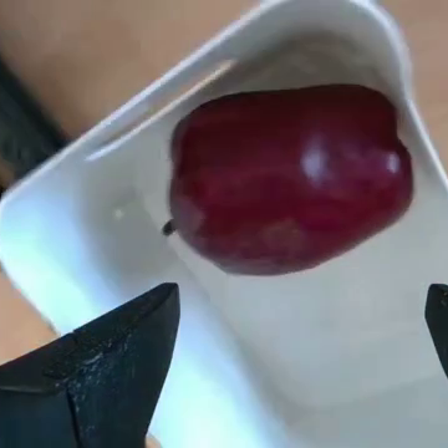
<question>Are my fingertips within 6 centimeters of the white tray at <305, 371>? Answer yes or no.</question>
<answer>no</answer>
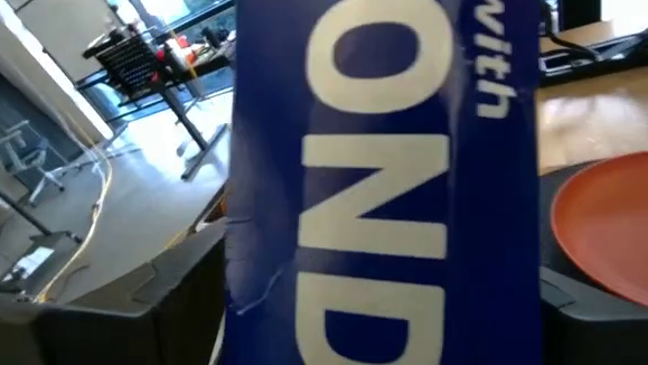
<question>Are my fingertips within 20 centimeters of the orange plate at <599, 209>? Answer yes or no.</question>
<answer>no</answer>
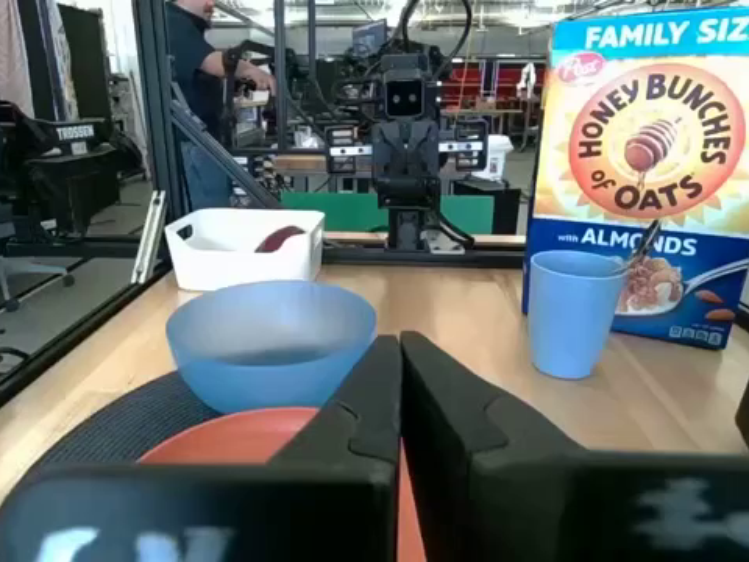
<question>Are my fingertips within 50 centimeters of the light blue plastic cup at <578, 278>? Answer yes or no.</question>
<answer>yes</answer>
